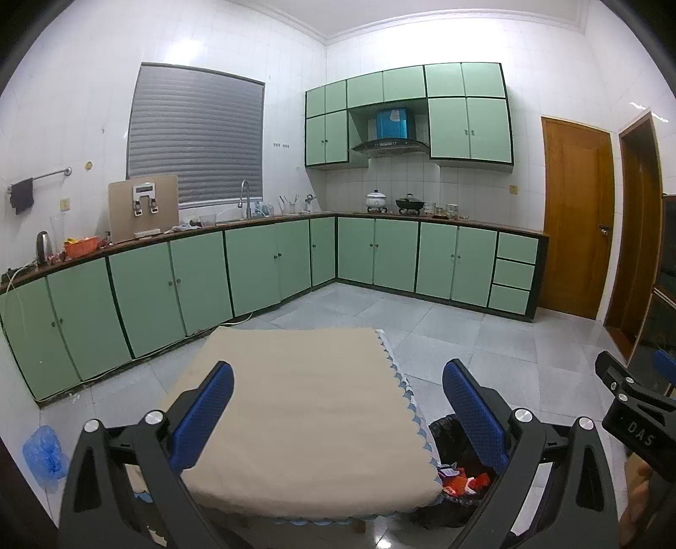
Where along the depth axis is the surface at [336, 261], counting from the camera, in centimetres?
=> roughly 285 centimetres
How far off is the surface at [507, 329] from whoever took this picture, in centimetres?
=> roughly 174 centimetres
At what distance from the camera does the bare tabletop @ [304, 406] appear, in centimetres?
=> roughly 49 centimetres
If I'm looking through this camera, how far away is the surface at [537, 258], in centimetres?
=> roughly 164 centimetres
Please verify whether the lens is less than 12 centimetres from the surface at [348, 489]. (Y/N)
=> N
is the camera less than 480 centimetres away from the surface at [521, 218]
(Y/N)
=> Y
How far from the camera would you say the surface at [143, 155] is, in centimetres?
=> roughly 141 centimetres
